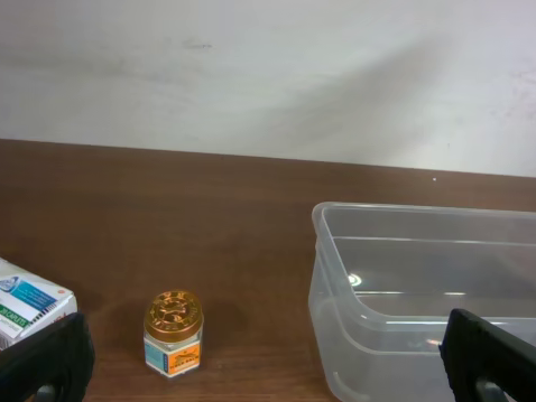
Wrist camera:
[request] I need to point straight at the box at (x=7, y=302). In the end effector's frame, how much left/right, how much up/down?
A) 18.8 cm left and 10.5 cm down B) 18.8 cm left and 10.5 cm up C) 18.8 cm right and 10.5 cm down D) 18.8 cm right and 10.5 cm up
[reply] A) 18.8 cm left and 10.5 cm down
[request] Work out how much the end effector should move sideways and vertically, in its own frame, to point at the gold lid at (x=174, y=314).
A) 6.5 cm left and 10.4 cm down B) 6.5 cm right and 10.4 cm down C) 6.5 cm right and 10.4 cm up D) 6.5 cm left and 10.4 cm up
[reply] A) 6.5 cm left and 10.4 cm down
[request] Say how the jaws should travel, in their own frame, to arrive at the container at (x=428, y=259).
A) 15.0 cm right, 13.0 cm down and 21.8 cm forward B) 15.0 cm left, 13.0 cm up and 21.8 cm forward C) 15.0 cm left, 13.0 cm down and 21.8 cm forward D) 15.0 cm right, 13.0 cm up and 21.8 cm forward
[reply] A) 15.0 cm right, 13.0 cm down and 21.8 cm forward
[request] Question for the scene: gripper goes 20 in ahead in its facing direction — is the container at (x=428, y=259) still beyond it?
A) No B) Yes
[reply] A) No
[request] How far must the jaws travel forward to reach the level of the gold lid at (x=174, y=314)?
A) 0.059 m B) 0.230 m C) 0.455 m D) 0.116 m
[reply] D) 0.116 m
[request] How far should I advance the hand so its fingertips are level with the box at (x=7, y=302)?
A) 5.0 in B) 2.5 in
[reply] A) 5.0 in
